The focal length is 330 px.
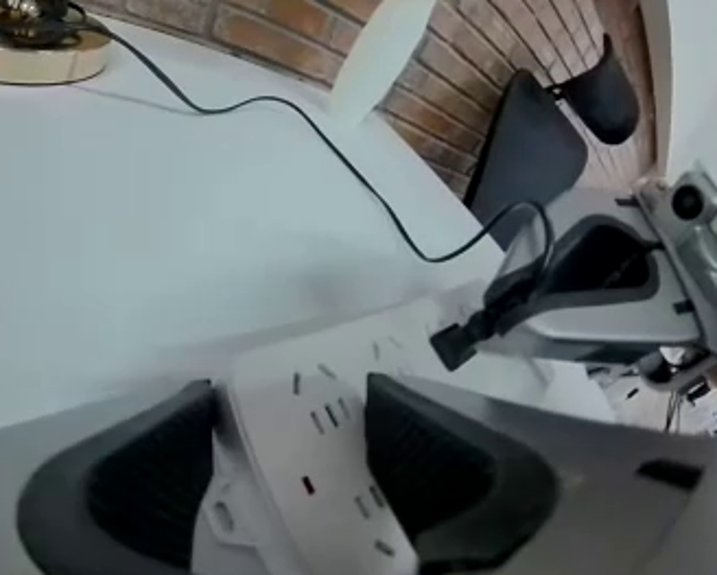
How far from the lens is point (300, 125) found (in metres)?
0.333

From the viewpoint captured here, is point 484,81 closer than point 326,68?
No

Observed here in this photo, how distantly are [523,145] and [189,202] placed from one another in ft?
2.473

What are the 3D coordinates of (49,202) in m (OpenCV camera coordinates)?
(-0.145, -0.035, 0.110)

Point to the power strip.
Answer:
[313, 510]

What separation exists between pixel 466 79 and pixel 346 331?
73.3 centimetres

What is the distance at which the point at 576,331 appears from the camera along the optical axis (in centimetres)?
13.3

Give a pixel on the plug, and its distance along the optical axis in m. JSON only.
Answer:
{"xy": [460, 337], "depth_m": 0.144}

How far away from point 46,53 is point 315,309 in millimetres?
252

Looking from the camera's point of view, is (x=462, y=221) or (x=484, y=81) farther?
(x=484, y=81)

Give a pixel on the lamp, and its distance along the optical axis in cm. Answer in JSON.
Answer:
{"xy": [29, 42], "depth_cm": 11.4}

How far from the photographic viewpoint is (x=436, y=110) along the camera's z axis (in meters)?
0.669

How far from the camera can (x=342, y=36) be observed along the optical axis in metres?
0.433

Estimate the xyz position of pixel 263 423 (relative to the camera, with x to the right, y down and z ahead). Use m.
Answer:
(-0.027, 0.042, 0.096)

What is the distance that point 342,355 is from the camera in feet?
0.393

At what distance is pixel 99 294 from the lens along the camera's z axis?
109 millimetres

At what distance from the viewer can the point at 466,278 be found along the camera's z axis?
0.318 m

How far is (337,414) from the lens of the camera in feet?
0.356

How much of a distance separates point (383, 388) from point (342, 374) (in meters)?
0.022

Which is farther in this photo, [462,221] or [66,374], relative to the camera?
[462,221]
